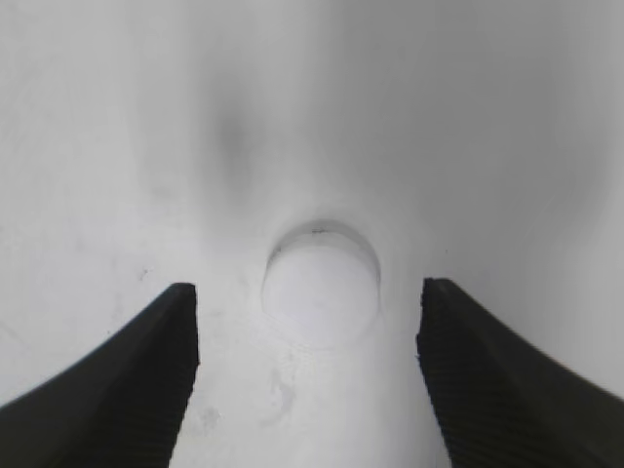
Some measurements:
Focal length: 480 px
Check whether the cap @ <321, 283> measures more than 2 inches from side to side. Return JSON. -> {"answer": false}
